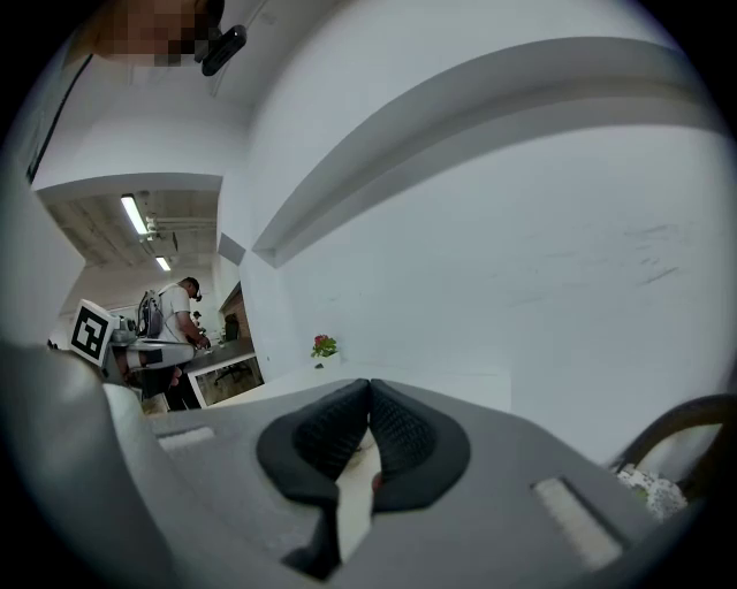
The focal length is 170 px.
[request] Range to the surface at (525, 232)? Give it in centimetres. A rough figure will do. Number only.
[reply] 31
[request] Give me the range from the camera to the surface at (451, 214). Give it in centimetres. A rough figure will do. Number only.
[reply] 42
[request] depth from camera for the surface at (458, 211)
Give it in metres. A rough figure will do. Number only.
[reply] 0.40
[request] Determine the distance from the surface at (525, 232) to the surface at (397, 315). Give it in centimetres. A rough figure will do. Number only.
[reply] 43
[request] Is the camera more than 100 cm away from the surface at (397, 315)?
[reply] nope
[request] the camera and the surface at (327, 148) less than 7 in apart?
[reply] nope
